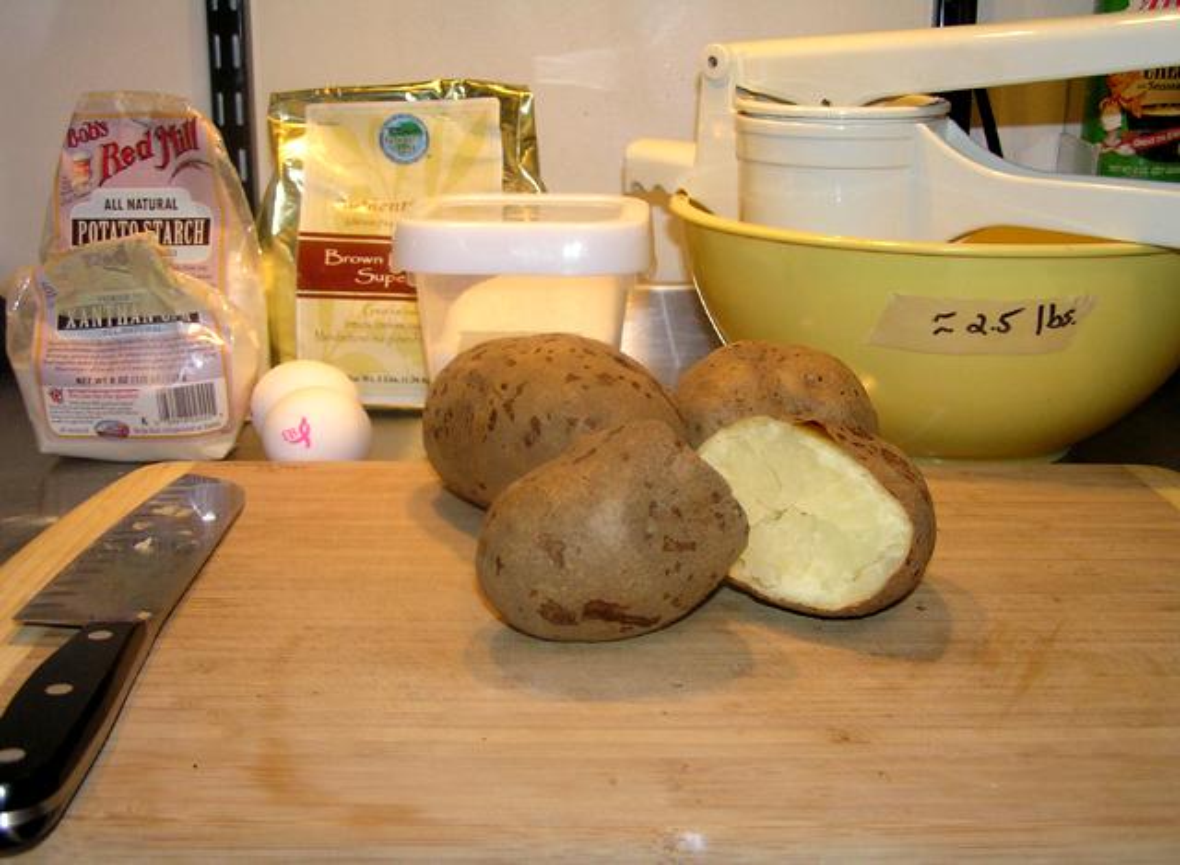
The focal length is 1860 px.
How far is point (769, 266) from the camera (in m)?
0.99
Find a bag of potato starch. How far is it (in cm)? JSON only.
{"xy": [159, 194], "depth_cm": 111.7}
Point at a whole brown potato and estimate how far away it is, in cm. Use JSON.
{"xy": [609, 537], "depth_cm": 79.1}
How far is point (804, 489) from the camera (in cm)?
85.9
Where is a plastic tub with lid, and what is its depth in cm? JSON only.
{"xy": [520, 266], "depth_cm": 100.0}
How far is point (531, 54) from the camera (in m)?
1.20
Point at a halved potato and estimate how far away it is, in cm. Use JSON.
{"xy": [825, 515], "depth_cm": 85.1}
